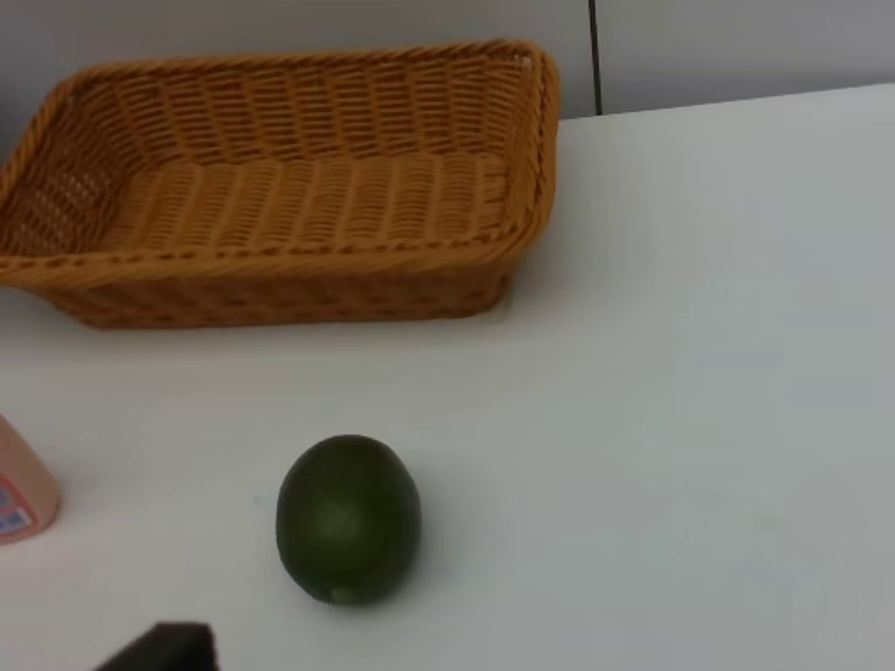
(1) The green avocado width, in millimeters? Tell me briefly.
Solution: It measures about 57 mm.
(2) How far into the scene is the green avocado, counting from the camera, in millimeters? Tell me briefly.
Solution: I'd say 408 mm.
